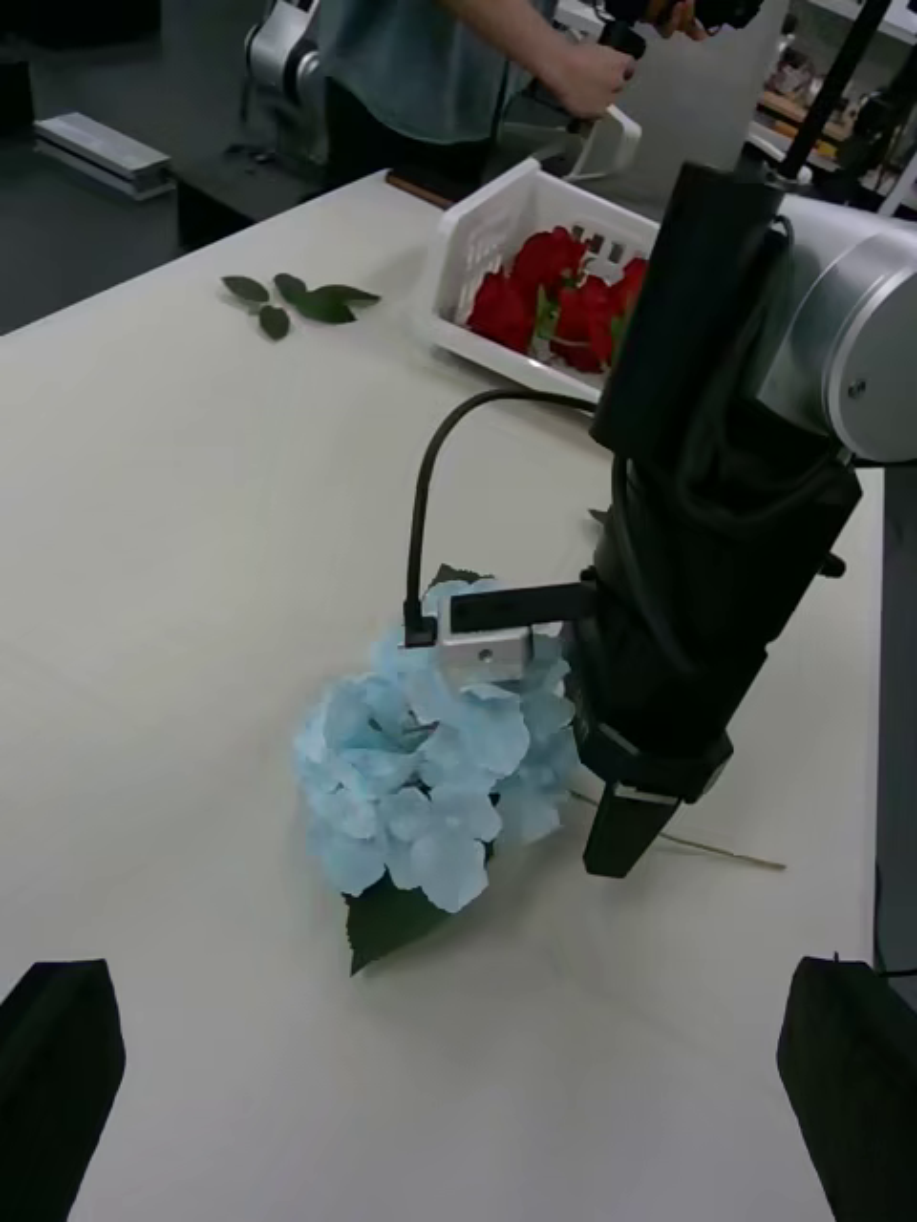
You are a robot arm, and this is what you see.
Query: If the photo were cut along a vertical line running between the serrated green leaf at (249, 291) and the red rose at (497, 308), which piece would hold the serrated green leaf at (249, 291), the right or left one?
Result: left
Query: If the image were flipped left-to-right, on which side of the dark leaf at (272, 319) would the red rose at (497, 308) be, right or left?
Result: left
